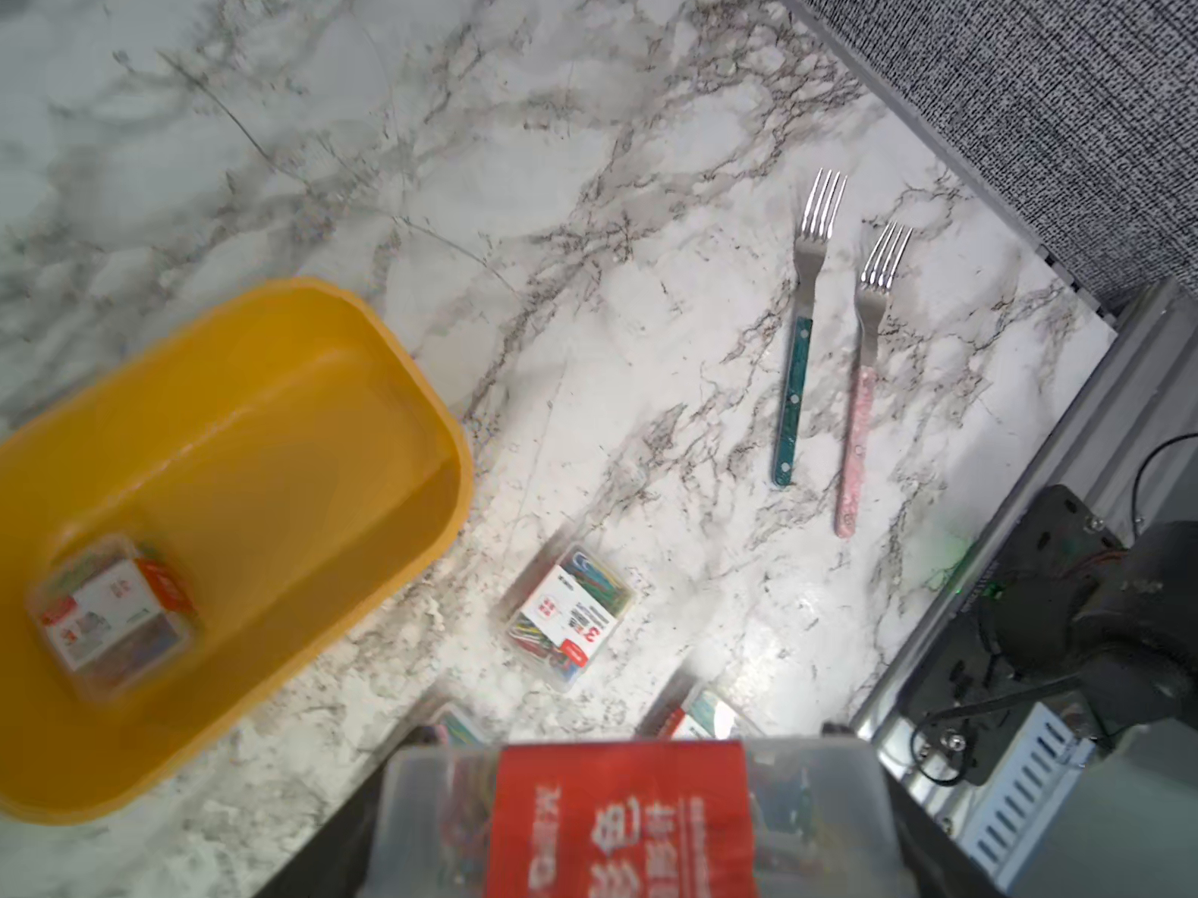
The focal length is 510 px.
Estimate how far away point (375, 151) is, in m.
0.336
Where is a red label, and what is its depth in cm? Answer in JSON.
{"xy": [618, 817], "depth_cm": 5.7}
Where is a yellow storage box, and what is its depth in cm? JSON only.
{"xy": [319, 439], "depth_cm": 30.3}
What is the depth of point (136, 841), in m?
0.263
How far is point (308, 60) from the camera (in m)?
0.338
